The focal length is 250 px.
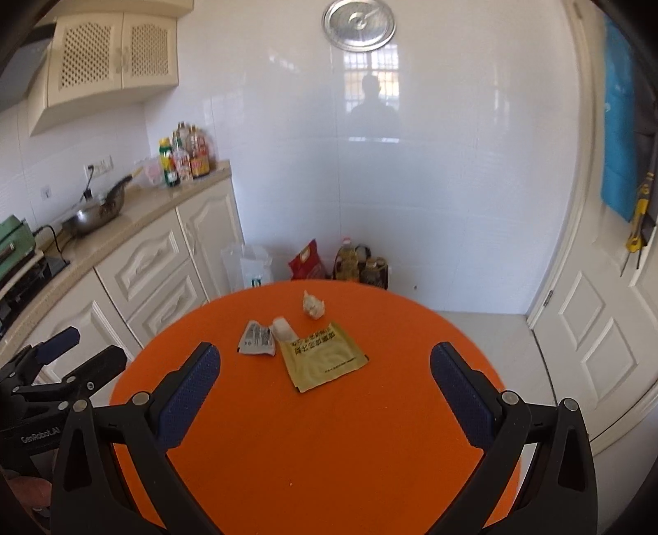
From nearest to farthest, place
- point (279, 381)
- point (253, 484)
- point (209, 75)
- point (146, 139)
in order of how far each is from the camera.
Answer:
point (253, 484), point (279, 381), point (209, 75), point (146, 139)

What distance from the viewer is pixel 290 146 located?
3.288 feet

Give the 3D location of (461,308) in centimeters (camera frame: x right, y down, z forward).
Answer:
(78.6, 20.5, 127.2)

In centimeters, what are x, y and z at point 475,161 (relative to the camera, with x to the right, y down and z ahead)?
(64.0, -46.1, 84.8)

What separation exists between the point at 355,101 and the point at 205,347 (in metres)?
1.04

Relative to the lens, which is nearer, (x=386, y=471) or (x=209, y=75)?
(x=386, y=471)

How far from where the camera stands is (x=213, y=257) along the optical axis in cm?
110.3

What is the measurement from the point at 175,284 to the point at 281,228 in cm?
58.9

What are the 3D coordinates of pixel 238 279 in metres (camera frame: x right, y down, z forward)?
(-0.419, 0.037, 1.227)

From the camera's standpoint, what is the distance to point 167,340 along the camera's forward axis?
35.5 cm

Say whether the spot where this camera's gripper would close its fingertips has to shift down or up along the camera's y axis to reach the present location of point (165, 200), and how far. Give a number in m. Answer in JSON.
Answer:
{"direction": "up", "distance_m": 0.304}

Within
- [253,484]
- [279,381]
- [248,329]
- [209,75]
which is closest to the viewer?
[253,484]

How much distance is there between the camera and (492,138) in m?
0.77

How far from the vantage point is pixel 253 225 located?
1279 mm

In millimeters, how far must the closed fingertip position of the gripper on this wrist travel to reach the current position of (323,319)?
253

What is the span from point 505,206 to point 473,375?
1185mm

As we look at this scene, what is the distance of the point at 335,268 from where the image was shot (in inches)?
46.52

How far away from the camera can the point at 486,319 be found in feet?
4.00

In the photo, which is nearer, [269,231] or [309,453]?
[309,453]

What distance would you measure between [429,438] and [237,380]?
0.24 meters

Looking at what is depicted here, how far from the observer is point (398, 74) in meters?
0.73

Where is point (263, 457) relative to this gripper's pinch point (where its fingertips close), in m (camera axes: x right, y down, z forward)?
(-0.064, 0.160, 0.083)

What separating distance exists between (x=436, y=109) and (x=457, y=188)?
1.148 feet

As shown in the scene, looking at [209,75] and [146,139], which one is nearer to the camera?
[209,75]

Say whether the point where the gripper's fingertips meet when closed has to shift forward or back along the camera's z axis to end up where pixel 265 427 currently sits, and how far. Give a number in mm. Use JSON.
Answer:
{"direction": "forward", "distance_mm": 114}

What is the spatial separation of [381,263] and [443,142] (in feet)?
2.06

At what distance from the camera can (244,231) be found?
1309mm
